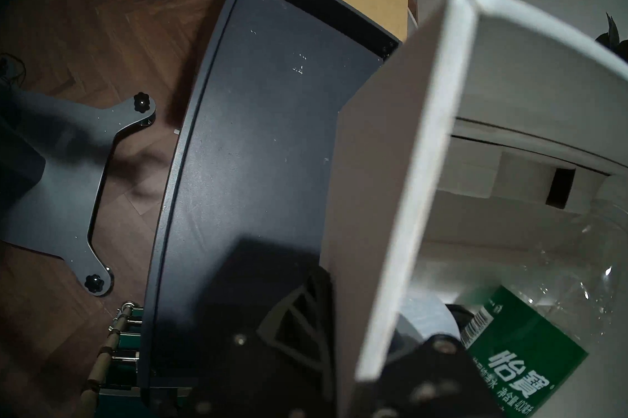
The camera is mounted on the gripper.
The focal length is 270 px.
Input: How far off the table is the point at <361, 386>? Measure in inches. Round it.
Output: 14
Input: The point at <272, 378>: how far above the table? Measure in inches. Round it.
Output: 13
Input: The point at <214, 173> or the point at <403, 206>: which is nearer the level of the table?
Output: point at <214, 173>
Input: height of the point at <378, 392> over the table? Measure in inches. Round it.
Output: 14
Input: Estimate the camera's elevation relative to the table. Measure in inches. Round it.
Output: 16
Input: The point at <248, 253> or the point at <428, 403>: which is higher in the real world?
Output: point at <428, 403>
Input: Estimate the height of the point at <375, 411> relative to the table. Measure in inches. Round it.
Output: 14
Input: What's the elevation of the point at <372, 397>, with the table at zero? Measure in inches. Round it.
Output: 14
